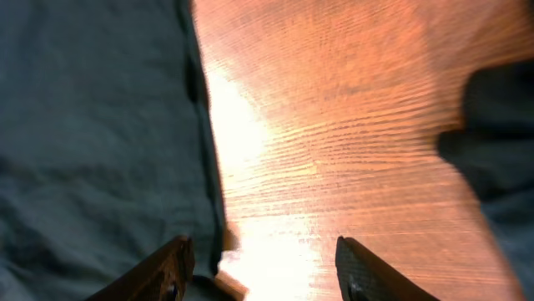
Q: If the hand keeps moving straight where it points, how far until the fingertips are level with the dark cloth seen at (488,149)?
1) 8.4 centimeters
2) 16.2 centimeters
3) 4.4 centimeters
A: 3
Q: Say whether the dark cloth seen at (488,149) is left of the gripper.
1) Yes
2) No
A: 2
